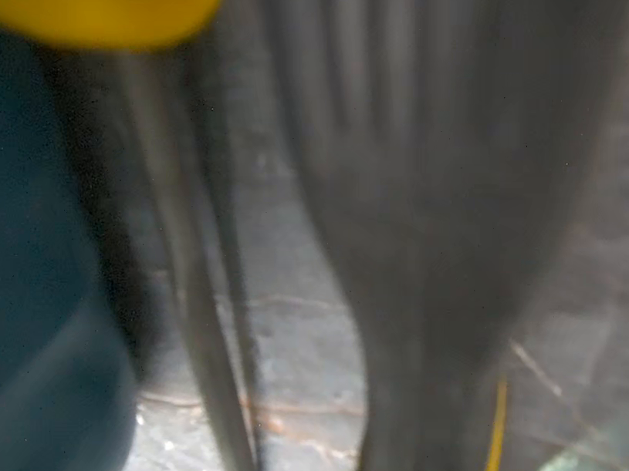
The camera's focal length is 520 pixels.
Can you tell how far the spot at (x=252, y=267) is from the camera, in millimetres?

Around 66 mm.

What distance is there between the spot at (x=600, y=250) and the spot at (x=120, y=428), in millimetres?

About 67 mm.

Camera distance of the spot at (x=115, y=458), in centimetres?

About 7.7 cm.

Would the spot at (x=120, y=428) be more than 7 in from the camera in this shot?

No.

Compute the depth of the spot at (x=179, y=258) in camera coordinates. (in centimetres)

Roughly 6.7 cm.

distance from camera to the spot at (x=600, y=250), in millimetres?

45 mm.

